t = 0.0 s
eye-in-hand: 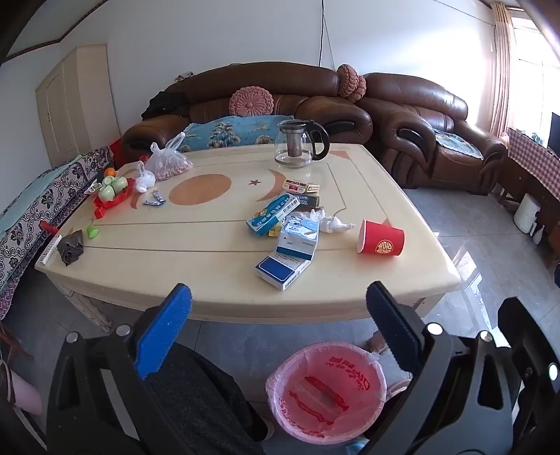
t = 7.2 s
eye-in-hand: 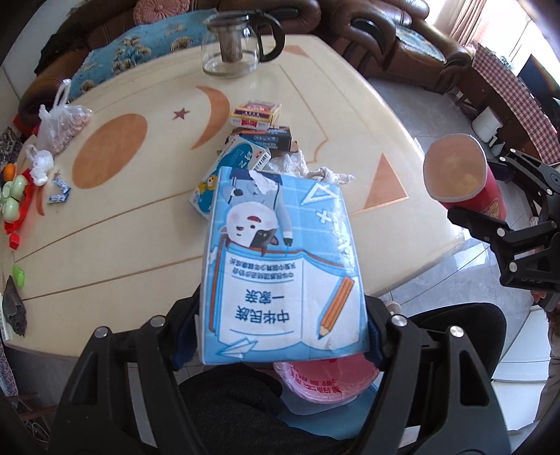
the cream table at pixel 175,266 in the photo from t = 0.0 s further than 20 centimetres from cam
Yes
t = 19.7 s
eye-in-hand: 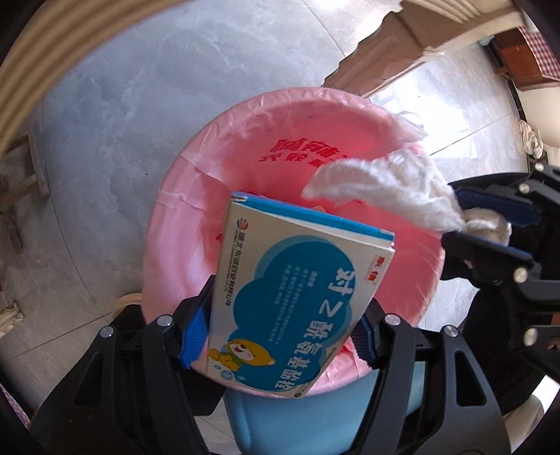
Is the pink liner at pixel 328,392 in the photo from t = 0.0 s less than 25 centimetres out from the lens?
No
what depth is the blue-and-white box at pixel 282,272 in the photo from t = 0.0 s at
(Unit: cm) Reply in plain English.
The blue-and-white box at pixel 282,272 in the photo from t = 0.0 s appears at a camera distance of 35.2 centimetres.
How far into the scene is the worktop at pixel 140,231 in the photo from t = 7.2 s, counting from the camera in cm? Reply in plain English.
The picture puts the worktop at pixel 140,231 in the photo from t = 7.2 s at a depth of 26.7 centimetres.
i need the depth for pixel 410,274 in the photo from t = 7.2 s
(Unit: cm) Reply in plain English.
Seen from the camera, pixel 410,274 in the photo from t = 7.2 s lies at a depth of 28.1 centimetres.
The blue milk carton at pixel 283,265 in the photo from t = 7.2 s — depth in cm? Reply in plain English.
The blue milk carton at pixel 283,265 in the photo from t = 7.2 s has a depth from the camera of 7.6 centimetres.
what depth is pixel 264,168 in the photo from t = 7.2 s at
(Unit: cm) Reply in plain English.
The camera sees pixel 264,168 in the photo from t = 7.2 s at a depth of 30.1 centimetres.
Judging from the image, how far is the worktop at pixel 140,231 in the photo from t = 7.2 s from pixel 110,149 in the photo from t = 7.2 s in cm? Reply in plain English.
A straight line from the worktop at pixel 140,231 in the photo from t = 7.2 s to pixel 110,149 in the photo from t = 7.2 s would be 21.7 centimetres long.
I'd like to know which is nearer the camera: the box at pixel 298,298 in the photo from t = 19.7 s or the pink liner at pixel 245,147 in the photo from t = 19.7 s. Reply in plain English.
The box at pixel 298,298 in the photo from t = 19.7 s and the pink liner at pixel 245,147 in the photo from t = 19.7 s differ in depth, and the closer of them is the box.
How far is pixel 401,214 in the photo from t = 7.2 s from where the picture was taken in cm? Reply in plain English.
The depth of pixel 401,214 in the photo from t = 7.2 s is 31.1 centimetres.
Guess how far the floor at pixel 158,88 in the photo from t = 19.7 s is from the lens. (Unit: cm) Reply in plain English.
The floor at pixel 158,88 in the photo from t = 19.7 s appears at a camera distance of 32.1 centimetres.
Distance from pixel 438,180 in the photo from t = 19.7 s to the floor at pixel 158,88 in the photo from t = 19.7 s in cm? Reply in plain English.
Between the floor at pixel 158,88 in the photo from t = 19.7 s and pixel 438,180 in the photo from t = 19.7 s, the distance is 48.0 centimetres.
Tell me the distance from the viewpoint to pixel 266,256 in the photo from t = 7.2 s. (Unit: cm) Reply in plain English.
Pixel 266,256 in the photo from t = 7.2 s lies at roughly 7.7 centimetres from the camera.
